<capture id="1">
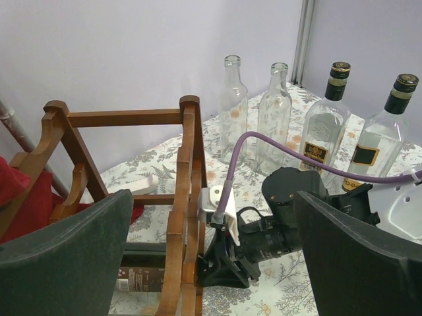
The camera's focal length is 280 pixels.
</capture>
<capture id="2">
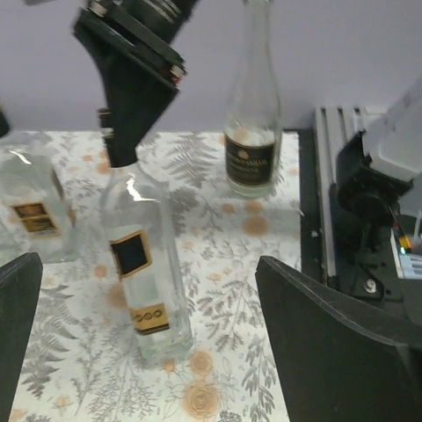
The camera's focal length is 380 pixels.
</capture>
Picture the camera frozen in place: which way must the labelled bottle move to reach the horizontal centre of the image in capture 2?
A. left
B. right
B
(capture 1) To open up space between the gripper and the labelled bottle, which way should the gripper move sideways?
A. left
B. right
A
